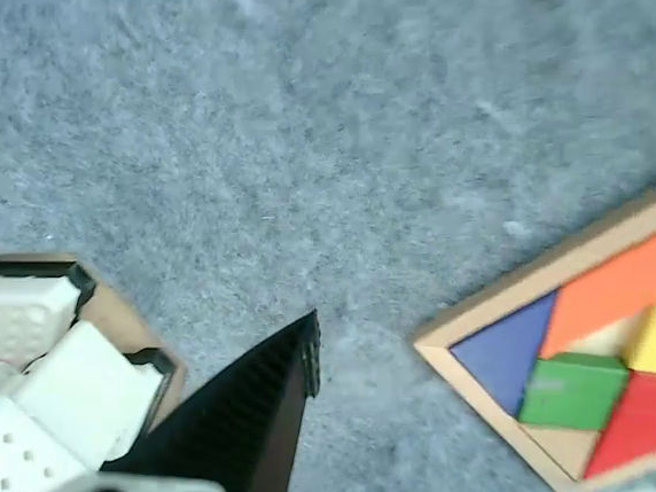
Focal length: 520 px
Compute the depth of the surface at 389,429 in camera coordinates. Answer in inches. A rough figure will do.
9 in
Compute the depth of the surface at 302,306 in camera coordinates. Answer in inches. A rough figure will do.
8 in
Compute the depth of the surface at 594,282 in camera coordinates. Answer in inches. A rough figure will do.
7 in
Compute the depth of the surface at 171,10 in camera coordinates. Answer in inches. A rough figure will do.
6 in
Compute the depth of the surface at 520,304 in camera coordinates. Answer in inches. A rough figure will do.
7 in
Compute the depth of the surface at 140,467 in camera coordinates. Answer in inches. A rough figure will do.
3 in
